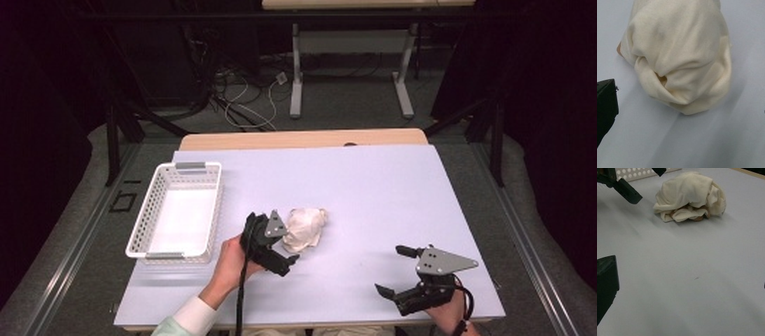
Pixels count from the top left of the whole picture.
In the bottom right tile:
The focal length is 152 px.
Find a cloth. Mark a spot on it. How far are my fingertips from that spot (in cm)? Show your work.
Where the fingertips would meet: at (690, 263), depth ~ 11.2 cm
Cloth: at (689, 197), depth ~ 24.4 cm
Forward = object depth - fingertip depth = 24.4 - 11.2 = 13.2 cm
Right of the fingertips ~ 1.0 cm
Down from the fingertips ~ -9.7 cm
Total distance = sqrt(forward**2 + right**2 + down**2) = sqrt(13.2**2 + 1.0**2 + (-9.7)**2) = 16.4 cm
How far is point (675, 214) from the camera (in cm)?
27.1
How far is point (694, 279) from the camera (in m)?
0.196
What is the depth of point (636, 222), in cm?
28.4
